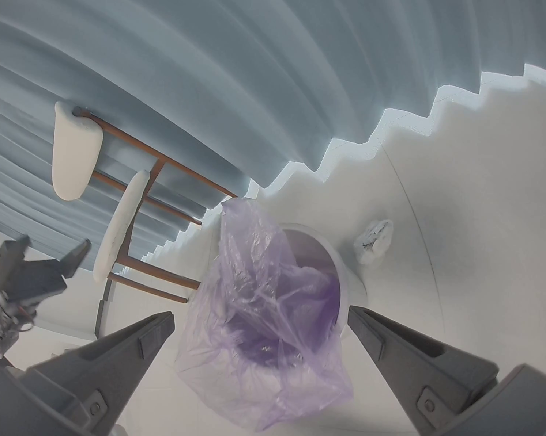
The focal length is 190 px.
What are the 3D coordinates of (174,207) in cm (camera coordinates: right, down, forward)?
(-48.2, -5.3, 86.0)

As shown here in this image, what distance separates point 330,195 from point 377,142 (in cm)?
21.2

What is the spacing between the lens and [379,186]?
1.498 feet

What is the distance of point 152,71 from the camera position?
0.34 metres

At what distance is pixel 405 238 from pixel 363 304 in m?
0.17

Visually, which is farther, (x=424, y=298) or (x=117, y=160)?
(x=117, y=160)

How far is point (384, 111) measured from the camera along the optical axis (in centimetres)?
50.7

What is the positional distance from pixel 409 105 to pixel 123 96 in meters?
0.83

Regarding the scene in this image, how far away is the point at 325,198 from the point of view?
0.56 metres

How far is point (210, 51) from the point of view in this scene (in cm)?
29.4

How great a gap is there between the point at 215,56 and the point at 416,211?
551 millimetres

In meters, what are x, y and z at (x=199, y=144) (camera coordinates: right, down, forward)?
(-0.259, -0.262, 0.619)

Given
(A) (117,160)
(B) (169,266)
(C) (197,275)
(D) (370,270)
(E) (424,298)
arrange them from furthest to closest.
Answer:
1. (B) (169,266)
2. (C) (197,275)
3. (A) (117,160)
4. (D) (370,270)
5. (E) (424,298)

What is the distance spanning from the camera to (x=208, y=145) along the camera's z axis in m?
0.53

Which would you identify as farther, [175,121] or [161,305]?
[161,305]

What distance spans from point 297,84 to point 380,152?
0.29 m

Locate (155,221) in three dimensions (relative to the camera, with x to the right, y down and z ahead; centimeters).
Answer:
(-64.0, 1.9, 92.0)

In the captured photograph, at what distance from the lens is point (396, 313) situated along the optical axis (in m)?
0.33

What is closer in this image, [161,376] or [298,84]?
[298,84]

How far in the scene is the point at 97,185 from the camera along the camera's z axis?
0.63 meters

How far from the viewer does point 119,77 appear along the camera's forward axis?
31.2 centimetres

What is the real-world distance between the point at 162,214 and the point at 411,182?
102.2cm

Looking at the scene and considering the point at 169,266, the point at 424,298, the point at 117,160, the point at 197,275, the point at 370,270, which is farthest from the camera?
the point at 169,266
